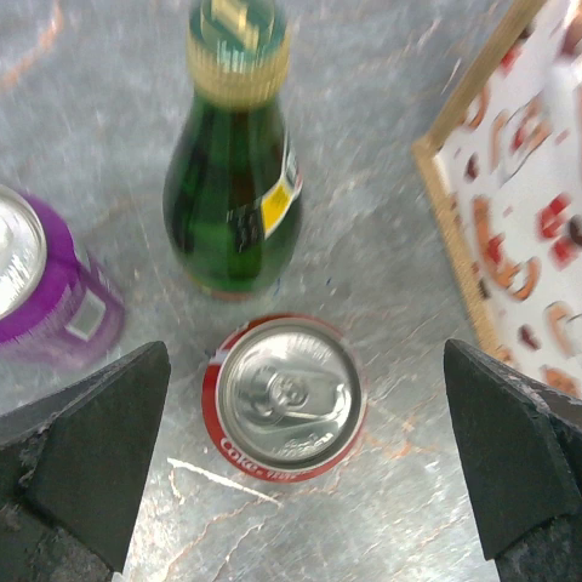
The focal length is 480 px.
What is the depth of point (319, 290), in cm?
30.0
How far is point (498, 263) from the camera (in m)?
0.271
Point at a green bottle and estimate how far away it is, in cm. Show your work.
Location: (233, 187)
Opposite edges: (176, 149), (292, 149)
Apparent size = 292 - 176 = 116 px
Physical size ≈ 4.2 cm
Depth = focal length · physical size / apparent size = 480 · 4.2 / 116 = 17.4 cm
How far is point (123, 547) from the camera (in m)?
0.112
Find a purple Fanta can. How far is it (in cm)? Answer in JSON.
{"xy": [9, 287], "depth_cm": 16.5}
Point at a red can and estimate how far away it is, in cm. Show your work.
Location: (284, 400)
Opposite edges: (262, 318), (302, 479)
Apparent size = √((302 - 262)² + (479 - 318)²) = 166 px
Physical size ≈ 6.1 cm
Depth = focal length · physical size / apparent size = 480 · 6.1 / 166 = 17.6 cm
